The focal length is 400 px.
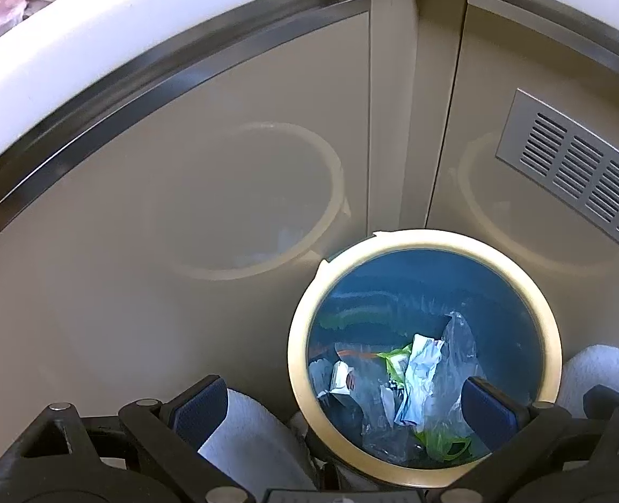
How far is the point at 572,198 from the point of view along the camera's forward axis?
1.035ft

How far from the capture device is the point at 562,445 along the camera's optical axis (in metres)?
0.070

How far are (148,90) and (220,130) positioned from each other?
6.7 cm

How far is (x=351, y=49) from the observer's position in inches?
11.68

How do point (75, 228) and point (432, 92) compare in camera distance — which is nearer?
point (75, 228)

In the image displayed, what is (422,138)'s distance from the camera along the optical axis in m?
0.435

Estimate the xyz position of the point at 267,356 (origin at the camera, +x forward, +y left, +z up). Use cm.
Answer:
(51.1, 5.7, -13.6)

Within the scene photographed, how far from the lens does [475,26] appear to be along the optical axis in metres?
0.285

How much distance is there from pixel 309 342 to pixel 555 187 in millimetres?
309

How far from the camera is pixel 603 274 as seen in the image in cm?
33.0

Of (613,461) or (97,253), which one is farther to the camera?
(97,253)

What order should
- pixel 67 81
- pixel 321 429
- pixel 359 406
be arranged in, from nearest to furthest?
pixel 67 81
pixel 321 429
pixel 359 406

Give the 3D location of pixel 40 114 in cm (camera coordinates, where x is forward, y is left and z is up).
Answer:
(15.4, 13.2, 6.9)

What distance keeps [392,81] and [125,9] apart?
0.274 m

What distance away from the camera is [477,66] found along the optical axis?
31.4cm

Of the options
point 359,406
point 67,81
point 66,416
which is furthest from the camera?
point 359,406

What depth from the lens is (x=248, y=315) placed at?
0.426 metres

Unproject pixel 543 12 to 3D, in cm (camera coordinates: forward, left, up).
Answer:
(22.7, -17.1, 19.0)

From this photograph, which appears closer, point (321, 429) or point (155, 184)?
point (155, 184)

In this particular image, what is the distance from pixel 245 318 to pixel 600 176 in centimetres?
38.1

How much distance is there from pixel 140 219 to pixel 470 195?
35.1cm

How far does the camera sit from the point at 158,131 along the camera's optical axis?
0.226 meters

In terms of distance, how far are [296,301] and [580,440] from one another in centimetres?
42.5
